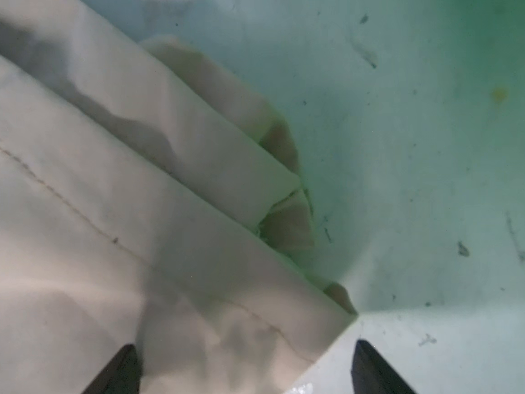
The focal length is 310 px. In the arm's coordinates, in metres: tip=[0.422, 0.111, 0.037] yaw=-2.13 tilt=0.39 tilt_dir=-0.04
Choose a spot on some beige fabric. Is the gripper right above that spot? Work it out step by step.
Beige fabric: at (8, 243)
Spot straight below the gripper: (235, 352)
Error right in the picture: about -0.068 m
Error up in the picture: about 0.032 m
Picture right, in the arm's axes = (cos(yaw), sin(yaw)) = (cos(-2.13), sin(-2.13)) = (-0.531, -0.848)
Picture up, in the arm's axes = (-sin(yaw), cos(yaw)) = (0.848, -0.531)
Move = error right * picture right + error up * picture up = -0.068 * (-0.531, -0.848) + 0.032 * (0.848, -0.531) = (0.063, 0.041) m
Goal = tip + move = (0.422, 0.111) + (0.063, 0.041) = (0.485, 0.152) m
Length of the move = sqrt(0.063^2 + 0.041^2) = 0.075 m
Lined up (within 0.02 m)? 0.075 >= 0.02, so no
